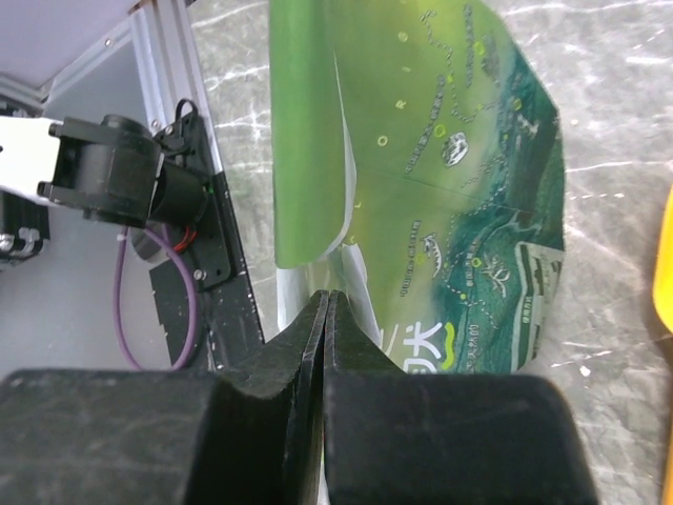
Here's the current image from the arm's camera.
> When you look at this picture and think about how far things are from the camera, which would you say is nearer, the spot at 414,268 or the spot at 401,487?
the spot at 401,487
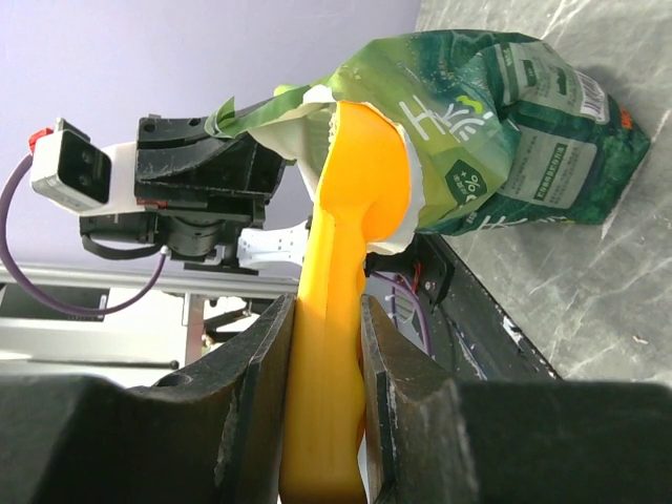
> When you look at this picture and think about how far things are from the camera, which would you say is nearer, the spot at 181,40 or the spot at 474,215?
the spot at 474,215
